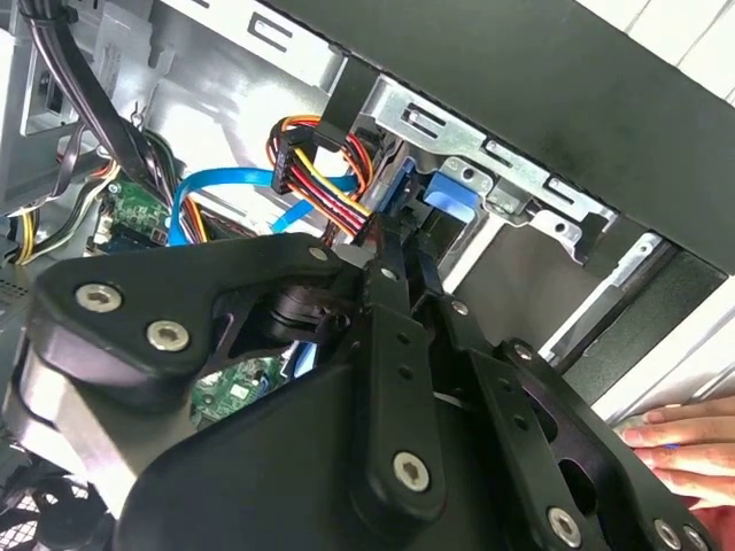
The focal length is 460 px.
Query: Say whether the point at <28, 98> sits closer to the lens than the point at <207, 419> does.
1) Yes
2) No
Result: 1
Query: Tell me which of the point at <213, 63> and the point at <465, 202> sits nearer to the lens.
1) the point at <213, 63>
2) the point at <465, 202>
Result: 2
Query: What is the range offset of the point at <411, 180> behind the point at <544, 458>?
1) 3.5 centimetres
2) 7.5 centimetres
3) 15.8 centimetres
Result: 2
